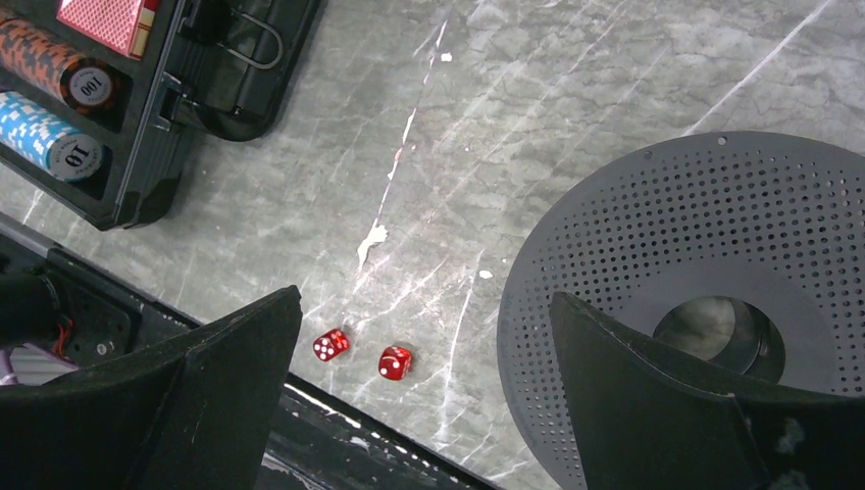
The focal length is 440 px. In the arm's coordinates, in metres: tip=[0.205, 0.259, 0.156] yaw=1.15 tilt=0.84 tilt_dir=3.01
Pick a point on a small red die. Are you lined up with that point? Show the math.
Small red die: at (395, 361)
Spot straight below the gripper: (501, 254)
Gap right in the image ≈ -0.068 m
Gap up in the image ≈ -0.073 m
Image right, in the arm's axes = (cos(yaw), sin(yaw)) = (cos(1.15), sin(1.15)) = (0.408, 0.913)
Image up, in the arm's axes = (-sin(yaw), cos(yaw)) = (-0.913, 0.408)
Move = gap right · image right + gap up · image up = -0.068 · (0.408, 0.913) + (-0.073) · (-0.913, 0.408) = (0.039, -0.092) m
New position = tip + move = (0.205, 0.259) + (0.039, -0.092) = (0.244, 0.167) m
Length of the move = √(0.039² + (-0.092)²) = 0.100 m
Lined up (within 0.02 m)? 0.100 ≥ 0.02, so no
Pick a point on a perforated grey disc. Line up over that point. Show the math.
Perforated grey disc: at (719, 214)
Spot straight below the gripper: (501, 254)
Gap right in the image ≈ 0.108 m
Gap up in the image ≈ 0.026 m
Image right, in the arm's axes = (cos(yaw), sin(yaw)) = (cos(1.15), sin(1.15)) = (0.408, 0.913)
Image up, in the arm's axes = (-sin(yaw), cos(yaw)) = (-0.913, 0.408)
Move = gap right · image right + gap up · image up = 0.108 · (0.408, 0.913) + 0.026 · (-0.913, 0.408) = (0.020, 0.109) m
New position = tip + move = (0.205, 0.259) + (0.020, 0.109) = (0.225, 0.368) m
Length of the move = √(0.020² + 0.109²) = 0.111 m
Lined up before the move (within 0.02 m)? 0.111 ≥ 0.02, so no
